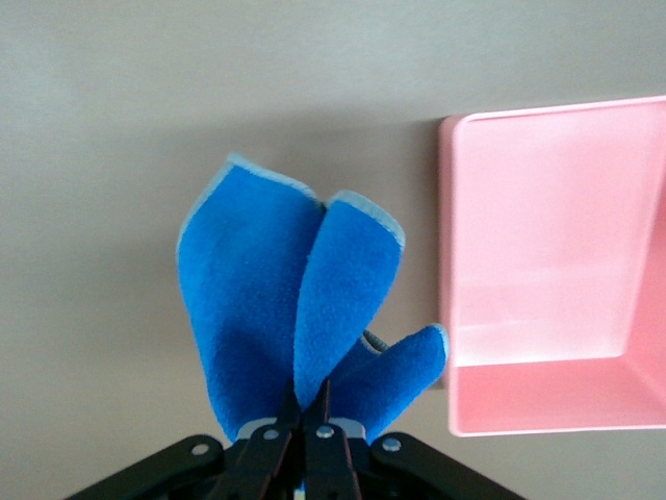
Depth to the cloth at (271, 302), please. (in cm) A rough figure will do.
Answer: Maybe 16 centimetres.
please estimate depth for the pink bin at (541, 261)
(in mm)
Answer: The pink bin at (541, 261) sits about 450 millimetres away.
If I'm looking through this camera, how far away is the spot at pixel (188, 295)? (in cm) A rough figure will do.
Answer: It's roughly 17 centimetres from the lens.
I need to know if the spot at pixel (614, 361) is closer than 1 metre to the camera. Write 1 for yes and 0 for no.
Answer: 1
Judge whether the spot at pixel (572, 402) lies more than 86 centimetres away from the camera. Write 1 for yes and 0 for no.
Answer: 0
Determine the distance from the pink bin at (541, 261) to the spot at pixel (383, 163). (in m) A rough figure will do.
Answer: Best guess: 0.21 metres.
